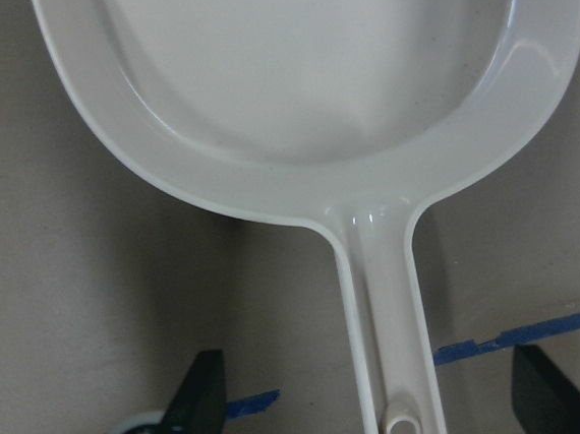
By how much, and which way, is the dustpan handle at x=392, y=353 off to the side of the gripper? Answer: Laterally, the dustpan handle at x=392, y=353 lies away from the gripper tips by 1.2 centimetres to the right.
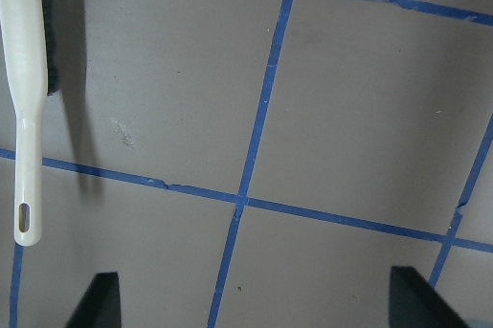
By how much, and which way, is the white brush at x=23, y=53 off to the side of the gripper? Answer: Laterally, the white brush at x=23, y=53 lies away from the gripper tips by 19.1 centimetres to the left.
